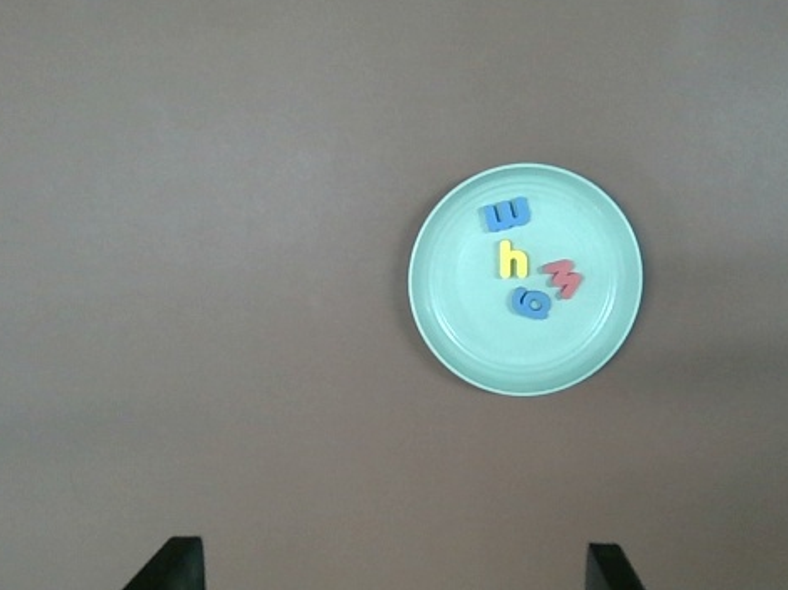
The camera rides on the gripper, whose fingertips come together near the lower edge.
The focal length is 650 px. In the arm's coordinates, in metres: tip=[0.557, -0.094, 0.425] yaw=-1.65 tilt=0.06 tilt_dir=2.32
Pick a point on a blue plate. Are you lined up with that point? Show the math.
Blue plate: pixel (522, 330)
Where the gripper would land: (446, 335)
Error right in the picture ~ 0.069 m
Error up in the picture ~ 0.003 m
Picture right, in the arm's axes = (cos(yaw), sin(yaw)) = (cos(-1.65), sin(-1.65)) = (-0.079, -0.997)
Picture up, in the arm's axes = (-sin(yaw), cos(yaw)) = (0.997, -0.079)
Move = error right * picture right + error up * picture up = 0.069 * (-0.079, -0.997) + 0.003 * (0.997, -0.079) = (-0.002, -0.069) m
Target = tip + move = (0.557, -0.094) + (-0.002, -0.069) = (0.555, -0.163) m
Distance to move = sqrt((-0.002)**2 + (-0.069)**2) = 0.069 m
Lined up (within 0.02 m)? 0.069 >= 0.02, so no
